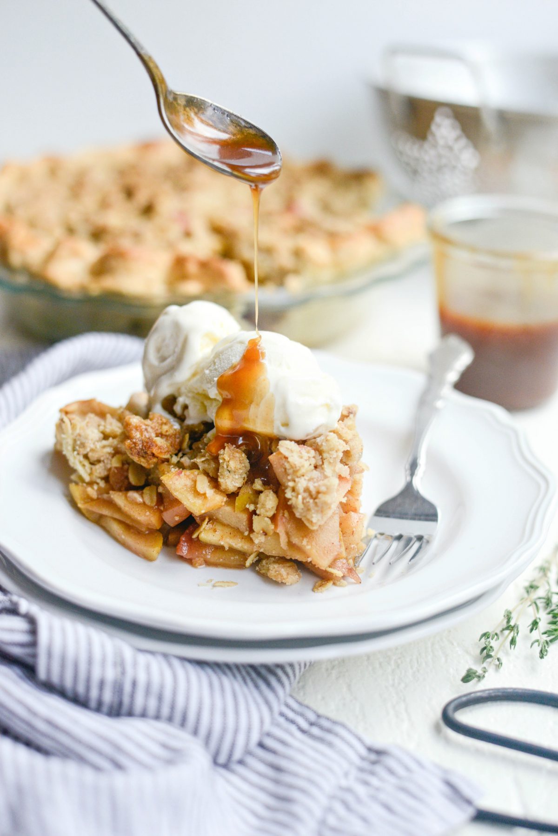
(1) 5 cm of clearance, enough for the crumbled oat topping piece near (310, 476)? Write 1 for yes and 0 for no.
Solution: 1
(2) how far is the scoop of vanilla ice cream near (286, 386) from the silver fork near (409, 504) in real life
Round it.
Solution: It's about 8 cm.
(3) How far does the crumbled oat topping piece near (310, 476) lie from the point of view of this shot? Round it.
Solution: Estimated at 45 cm.
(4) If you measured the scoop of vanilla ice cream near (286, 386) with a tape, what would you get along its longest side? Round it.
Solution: About 6 cm, I think.
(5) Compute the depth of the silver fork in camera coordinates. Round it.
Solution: It's roughly 51 cm from the lens.
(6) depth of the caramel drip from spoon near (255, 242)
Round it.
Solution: About 49 cm.
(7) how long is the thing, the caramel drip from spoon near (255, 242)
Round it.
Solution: Maybe 6 cm.
